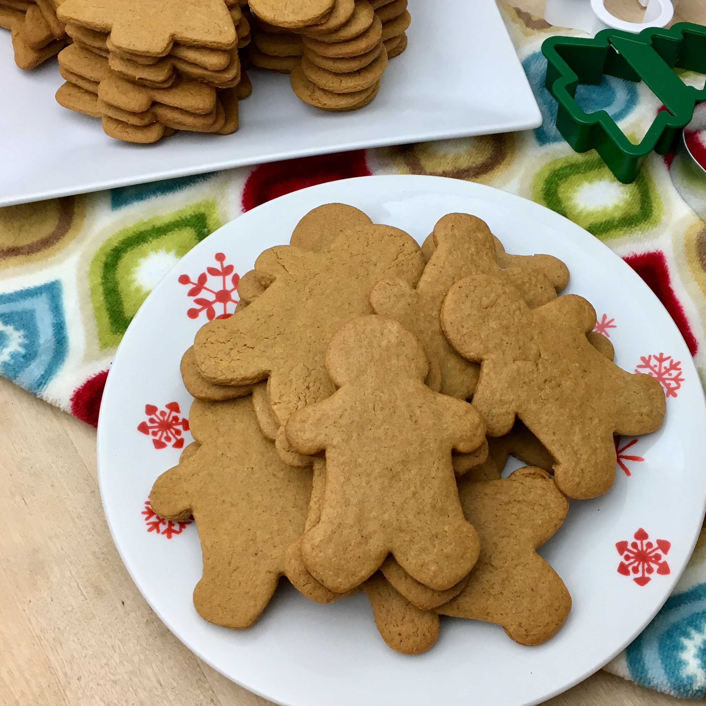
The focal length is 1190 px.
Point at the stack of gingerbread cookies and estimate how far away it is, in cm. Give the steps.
Position in the image: (397, 430)
Edge pixels: (150, 497), (655, 380)
Apparent size = √((655 − 150)² + (497 − 380)²) = 518 px
Real size ≈ 20.5 cm
Depth = focal length × real size / apparent size = 1190 × 20.5 / 518 = 47.1 cm
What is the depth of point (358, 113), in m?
0.590
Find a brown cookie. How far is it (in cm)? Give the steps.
Position in the image: (373, 457)
Edge pixels: (368, 317), (411, 575)
Apparent size = √((411 − 368)² + (575 − 317)²) = 262 px
Real size ≈ 9.9 cm
Depth = focal length × real size / apparent size = 1190 × 9.9 / 262 = 45.0 cm
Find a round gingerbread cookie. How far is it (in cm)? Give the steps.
Position in the image: (345, 78)
Edge pixels: (307, 78), (383, 72)
Apparent size = √((383 − 307)² + (78 − 72)²) = 76 px
Real size ≈ 3.7 cm
Depth = focal length × real size / apparent size = 1190 × 3.7 / 76 = 57.9 cm
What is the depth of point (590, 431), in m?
0.474
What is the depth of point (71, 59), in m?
0.567
